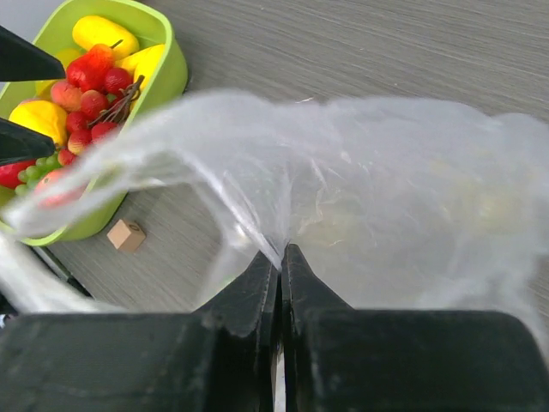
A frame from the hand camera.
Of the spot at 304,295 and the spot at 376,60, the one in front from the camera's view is the spot at 304,295.
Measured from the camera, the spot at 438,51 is 42 centimeters away.
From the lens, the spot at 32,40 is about 66 centimeters away.
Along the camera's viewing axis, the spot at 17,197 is 58 centimeters out.
